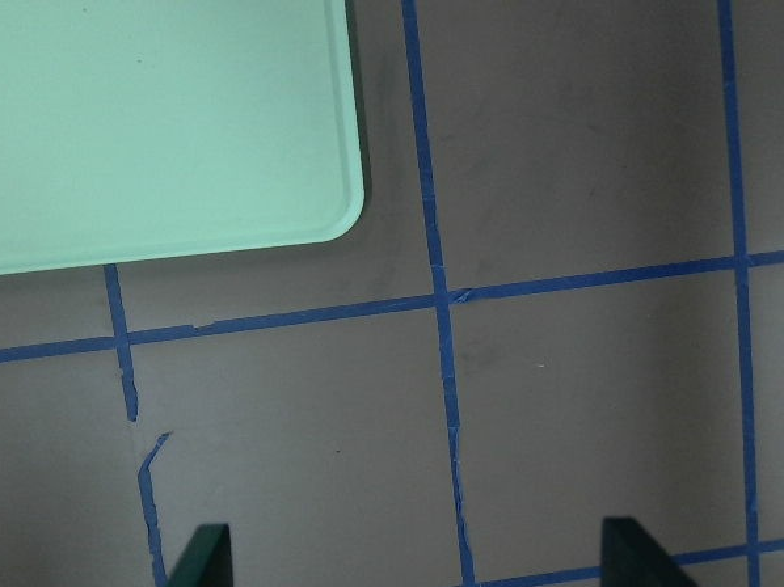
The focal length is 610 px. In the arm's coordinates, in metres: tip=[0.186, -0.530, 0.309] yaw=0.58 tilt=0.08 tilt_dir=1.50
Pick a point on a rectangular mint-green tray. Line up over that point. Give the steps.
Rectangular mint-green tray: pixel (121, 130)
Going straight down, the gripper lands at: (368, 373)
Error right in the picture ≈ -0.174 m
Error up in the picture ≈ 0.185 m
Picture right, in the arm's axes = (cos(yaw), sin(yaw)) = (cos(0.58), sin(0.58)) = (0.836, 0.548)
Picture up, in the arm's axes = (-sin(yaw), cos(yaw)) = (-0.548, 0.836)
Move = error right × picture right + error up × picture up = -0.174 × (0.836, 0.548) + 0.185 × (-0.548, 0.836) = (-0.247, 0.059) m
New position = tip + move = (0.186, -0.530) + (-0.247, 0.059) = (-0.061, -0.471) m
Distance to move = √((-0.247)² + 0.059²) = 0.254 m
Lined up before the move (within 0.02 m)? 0.254 ≥ 0.02, so no
